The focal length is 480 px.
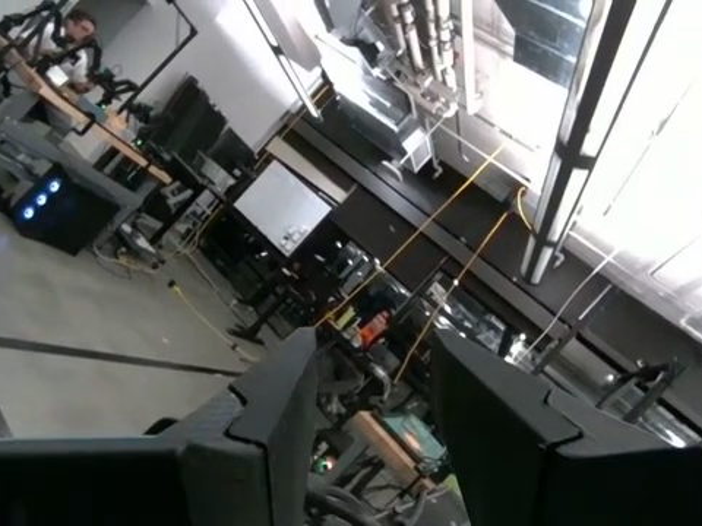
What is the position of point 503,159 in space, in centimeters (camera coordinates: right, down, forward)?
(146.6, -99.1, 462.5)

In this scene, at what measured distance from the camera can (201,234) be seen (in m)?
5.53

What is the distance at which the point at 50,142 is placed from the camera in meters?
2.85

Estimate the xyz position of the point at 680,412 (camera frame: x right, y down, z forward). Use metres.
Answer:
(2.961, 1.349, 4.331)

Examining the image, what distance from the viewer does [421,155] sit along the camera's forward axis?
5.01 m

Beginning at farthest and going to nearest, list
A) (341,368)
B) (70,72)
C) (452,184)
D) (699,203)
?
1. (452,184)
2. (341,368)
3. (699,203)
4. (70,72)

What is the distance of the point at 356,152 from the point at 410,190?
77.3 cm

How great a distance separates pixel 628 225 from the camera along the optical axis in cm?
388.9

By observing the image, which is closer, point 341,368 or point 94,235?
point 94,235

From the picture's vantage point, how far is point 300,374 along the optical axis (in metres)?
0.08

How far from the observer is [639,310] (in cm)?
457.0

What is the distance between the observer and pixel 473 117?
14.477 ft

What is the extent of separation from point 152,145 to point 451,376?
12.409 feet

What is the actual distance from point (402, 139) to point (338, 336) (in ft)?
6.86

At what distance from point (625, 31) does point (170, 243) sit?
13.805 feet

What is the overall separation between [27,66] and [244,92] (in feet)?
8.70

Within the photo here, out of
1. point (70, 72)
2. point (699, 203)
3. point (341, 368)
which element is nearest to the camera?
point (70, 72)

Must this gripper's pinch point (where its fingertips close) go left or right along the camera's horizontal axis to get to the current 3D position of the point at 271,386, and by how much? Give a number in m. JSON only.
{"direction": "left", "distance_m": 0.018}

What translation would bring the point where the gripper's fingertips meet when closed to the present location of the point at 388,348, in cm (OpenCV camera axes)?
(34.4, 79.2, 439.9)

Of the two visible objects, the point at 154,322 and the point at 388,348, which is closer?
the point at 154,322

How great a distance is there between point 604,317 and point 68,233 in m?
4.62

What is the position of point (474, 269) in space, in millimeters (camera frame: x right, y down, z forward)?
(1263, 69, 4919)

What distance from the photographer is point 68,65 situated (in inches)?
111.58

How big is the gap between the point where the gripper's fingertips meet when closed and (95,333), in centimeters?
277.8

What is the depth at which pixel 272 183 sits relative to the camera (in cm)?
553.5

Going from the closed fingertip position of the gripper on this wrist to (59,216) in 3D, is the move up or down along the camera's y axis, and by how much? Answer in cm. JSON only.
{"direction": "up", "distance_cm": 30.5}
